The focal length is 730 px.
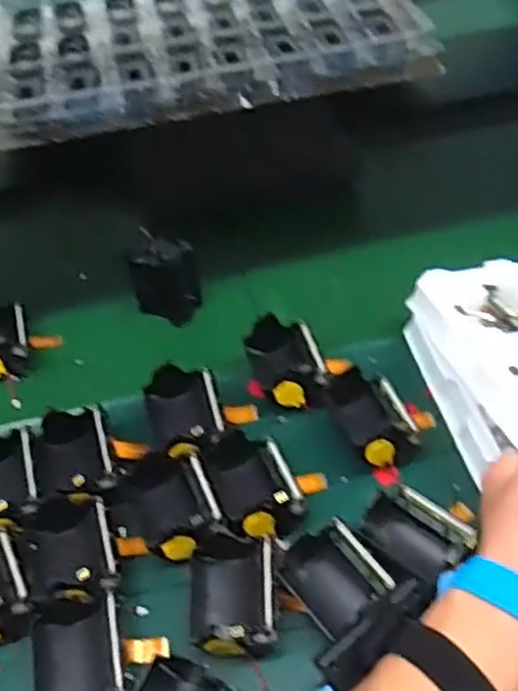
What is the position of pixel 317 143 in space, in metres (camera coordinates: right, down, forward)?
(0.063, -0.213, 0.789)

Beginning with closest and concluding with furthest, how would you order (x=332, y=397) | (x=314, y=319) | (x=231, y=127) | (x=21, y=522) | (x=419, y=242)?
(x=21, y=522) < (x=332, y=397) < (x=314, y=319) < (x=419, y=242) < (x=231, y=127)

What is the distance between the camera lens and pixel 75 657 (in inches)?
17.14

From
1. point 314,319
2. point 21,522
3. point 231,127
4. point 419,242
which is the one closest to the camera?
point 21,522

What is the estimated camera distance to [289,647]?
0.437 meters

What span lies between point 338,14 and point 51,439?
0.602 m

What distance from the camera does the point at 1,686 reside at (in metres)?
0.442

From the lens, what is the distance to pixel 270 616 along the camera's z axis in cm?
42.6

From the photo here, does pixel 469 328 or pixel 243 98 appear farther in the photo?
pixel 243 98

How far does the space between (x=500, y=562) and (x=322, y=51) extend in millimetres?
640

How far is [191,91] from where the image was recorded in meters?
0.799

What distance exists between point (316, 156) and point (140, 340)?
296 millimetres

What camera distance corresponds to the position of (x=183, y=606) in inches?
18.01

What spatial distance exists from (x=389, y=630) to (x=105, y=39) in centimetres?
76.9

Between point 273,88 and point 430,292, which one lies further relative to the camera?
point 273,88

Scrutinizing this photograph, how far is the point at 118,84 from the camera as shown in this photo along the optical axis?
80.3cm

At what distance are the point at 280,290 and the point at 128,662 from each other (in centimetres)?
35.0

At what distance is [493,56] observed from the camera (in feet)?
4.458

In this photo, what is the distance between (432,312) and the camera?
53.4cm

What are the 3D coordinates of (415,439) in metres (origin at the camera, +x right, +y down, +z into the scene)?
(0.111, 0.066, 0.503)

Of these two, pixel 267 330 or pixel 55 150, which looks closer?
pixel 267 330

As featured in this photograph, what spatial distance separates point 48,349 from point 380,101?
42.5cm

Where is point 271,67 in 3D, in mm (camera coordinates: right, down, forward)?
(15, -300, 817)
